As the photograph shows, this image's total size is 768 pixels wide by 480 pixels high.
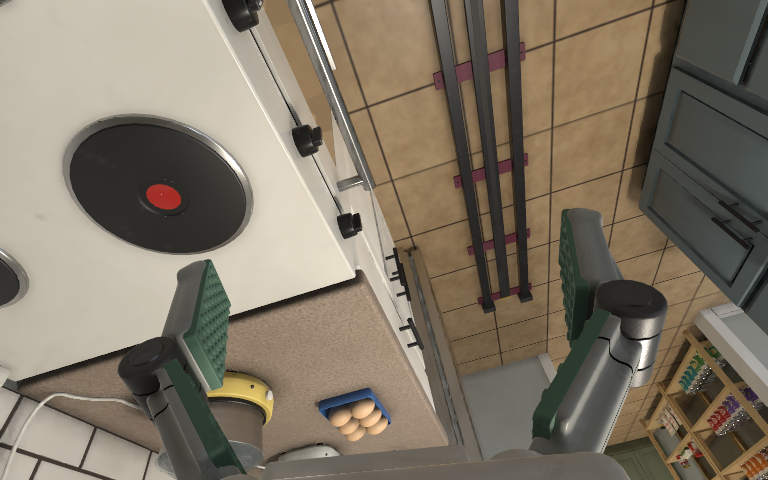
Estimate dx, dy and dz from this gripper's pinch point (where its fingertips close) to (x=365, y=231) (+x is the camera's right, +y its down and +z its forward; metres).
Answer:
(-0.043, -0.028, 0.730)

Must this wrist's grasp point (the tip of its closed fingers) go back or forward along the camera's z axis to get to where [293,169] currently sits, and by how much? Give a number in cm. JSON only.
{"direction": "forward", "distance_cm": 29.0}

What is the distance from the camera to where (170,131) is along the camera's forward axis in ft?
1.28

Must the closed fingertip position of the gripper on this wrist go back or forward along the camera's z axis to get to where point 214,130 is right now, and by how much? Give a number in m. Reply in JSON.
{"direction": "forward", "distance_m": 0.246}

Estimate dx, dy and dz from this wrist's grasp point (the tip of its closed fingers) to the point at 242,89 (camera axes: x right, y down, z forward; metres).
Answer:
(-0.140, -0.157, 0.222)

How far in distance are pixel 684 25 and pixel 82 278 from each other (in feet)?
5.39

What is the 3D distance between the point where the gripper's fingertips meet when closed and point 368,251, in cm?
68.1

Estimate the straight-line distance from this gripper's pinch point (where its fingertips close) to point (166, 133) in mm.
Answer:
342

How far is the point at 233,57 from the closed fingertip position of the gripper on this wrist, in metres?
0.30

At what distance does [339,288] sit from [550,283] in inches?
76.34

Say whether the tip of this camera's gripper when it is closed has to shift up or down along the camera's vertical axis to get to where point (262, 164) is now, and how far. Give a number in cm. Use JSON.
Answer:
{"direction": "up", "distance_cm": 9.4}

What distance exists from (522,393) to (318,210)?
2659 millimetres

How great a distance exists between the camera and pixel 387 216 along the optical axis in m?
1.71

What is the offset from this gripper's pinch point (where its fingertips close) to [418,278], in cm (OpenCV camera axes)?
(15.2, 16.2, 154.2)

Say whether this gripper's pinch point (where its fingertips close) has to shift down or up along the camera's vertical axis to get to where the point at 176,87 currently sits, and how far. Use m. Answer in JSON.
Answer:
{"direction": "up", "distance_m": 0.155}

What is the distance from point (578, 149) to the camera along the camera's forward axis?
1611 mm

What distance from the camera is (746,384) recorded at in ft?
8.46

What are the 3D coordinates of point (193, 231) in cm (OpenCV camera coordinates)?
(-23.8, -1.1, 47.9)

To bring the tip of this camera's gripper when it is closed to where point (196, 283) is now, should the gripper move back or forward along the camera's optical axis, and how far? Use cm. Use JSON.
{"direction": "back", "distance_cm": 1.8}

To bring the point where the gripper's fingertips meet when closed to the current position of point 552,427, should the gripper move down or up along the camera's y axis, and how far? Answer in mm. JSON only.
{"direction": "down", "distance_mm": 29}
